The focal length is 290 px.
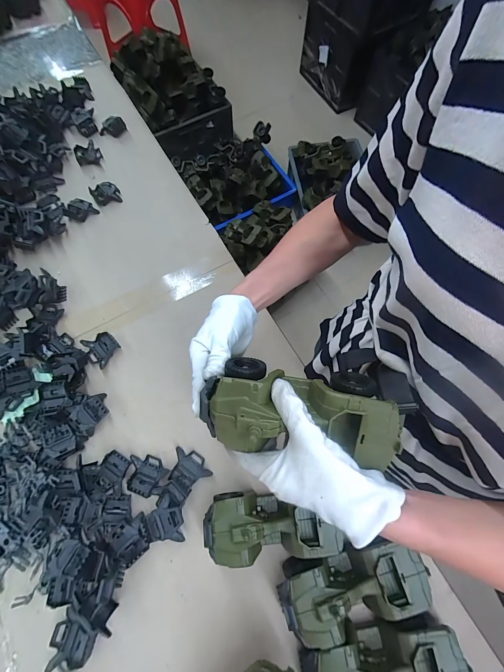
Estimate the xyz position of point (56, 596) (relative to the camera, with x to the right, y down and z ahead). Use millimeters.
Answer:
(-268, 357, 402)

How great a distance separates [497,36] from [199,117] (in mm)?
1370

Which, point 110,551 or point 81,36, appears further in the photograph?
point 81,36

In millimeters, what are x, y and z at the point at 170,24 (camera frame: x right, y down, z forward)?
(-436, -1674, 1581)

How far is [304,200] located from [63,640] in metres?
1.376

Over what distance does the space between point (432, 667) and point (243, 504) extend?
0.298 meters

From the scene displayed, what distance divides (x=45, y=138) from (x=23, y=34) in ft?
1.550

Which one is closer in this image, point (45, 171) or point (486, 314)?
point (486, 314)

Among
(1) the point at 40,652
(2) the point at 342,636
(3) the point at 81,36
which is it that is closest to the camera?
(2) the point at 342,636

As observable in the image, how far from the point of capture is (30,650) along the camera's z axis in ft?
1.303

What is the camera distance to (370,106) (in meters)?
1.499

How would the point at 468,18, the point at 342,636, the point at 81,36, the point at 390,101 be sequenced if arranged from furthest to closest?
1. the point at 390,101
2. the point at 81,36
3. the point at 342,636
4. the point at 468,18

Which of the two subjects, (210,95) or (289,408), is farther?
(210,95)

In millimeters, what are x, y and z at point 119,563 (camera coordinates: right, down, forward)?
(-183, 313, 405)

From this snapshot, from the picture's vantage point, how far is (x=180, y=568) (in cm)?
43.0

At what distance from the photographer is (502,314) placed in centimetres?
17.3

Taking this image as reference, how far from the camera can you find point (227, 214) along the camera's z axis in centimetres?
129.0

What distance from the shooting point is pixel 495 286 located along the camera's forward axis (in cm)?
17.1

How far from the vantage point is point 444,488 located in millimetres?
339

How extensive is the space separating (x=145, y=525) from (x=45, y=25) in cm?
129.9

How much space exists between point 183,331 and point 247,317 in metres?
0.230

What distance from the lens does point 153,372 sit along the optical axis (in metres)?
0.526

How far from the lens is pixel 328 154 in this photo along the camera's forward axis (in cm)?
126.7
